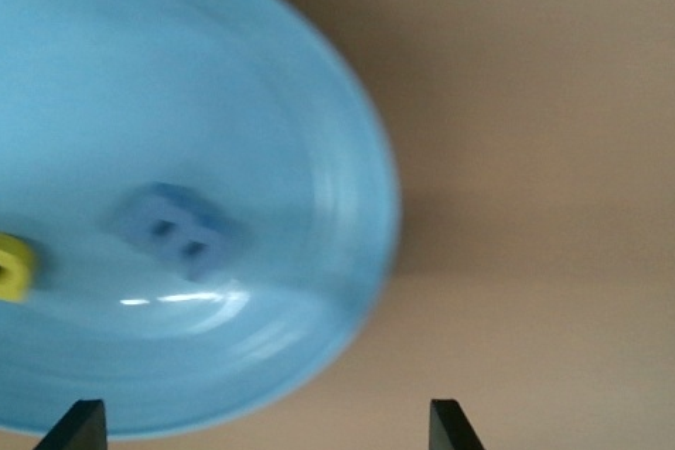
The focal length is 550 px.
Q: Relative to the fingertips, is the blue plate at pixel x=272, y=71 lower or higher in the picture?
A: The blue plate at pixel x=272, y=71 is higher in the picture.
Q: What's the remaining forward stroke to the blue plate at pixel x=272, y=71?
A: About 0.7 cm, forward only.
